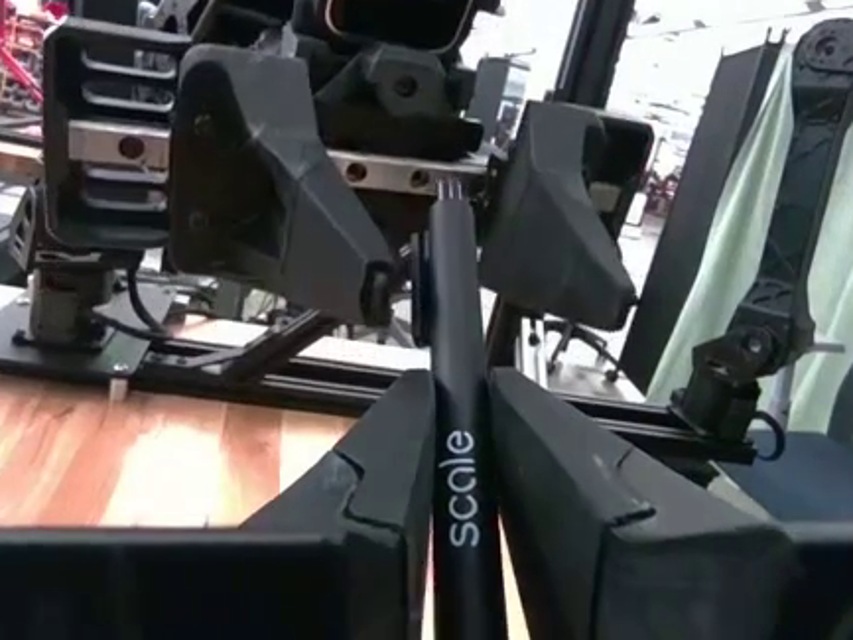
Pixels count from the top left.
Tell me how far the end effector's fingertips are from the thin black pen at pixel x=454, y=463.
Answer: 0.8 inches
